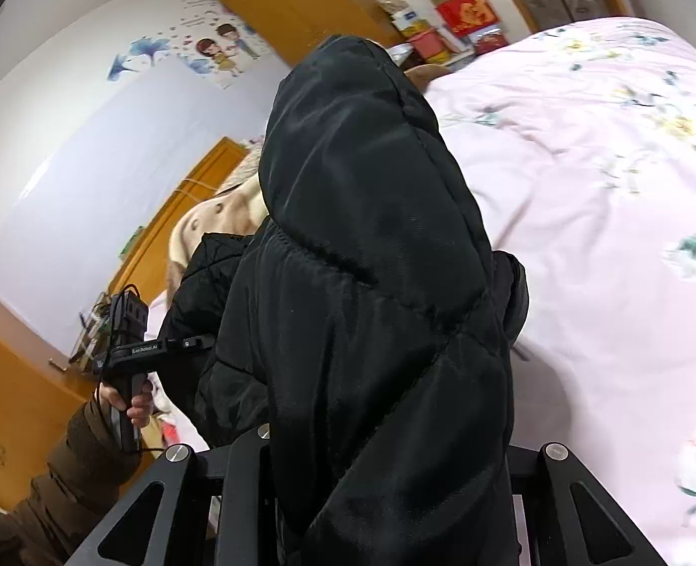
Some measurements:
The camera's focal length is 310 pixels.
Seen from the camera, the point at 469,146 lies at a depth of 47 centimeters.
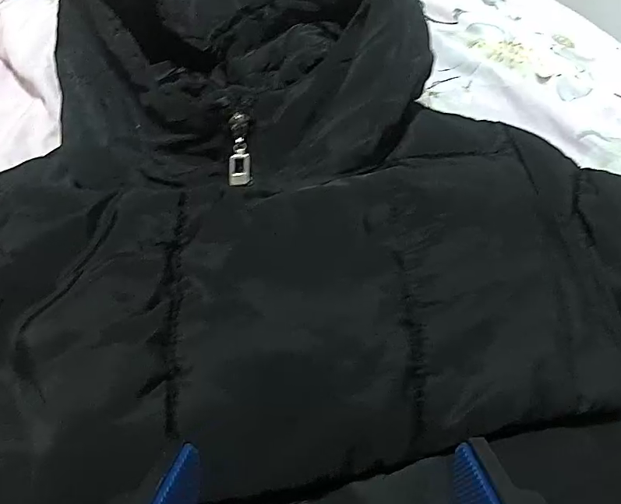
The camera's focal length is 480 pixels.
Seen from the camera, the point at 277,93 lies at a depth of 28 centimeters.
